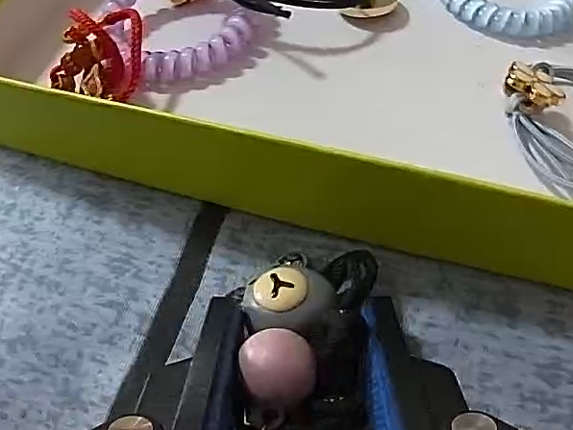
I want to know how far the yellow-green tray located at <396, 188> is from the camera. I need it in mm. 114 mm
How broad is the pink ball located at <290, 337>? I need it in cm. 1.5 cm
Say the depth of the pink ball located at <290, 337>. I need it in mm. 103 mm
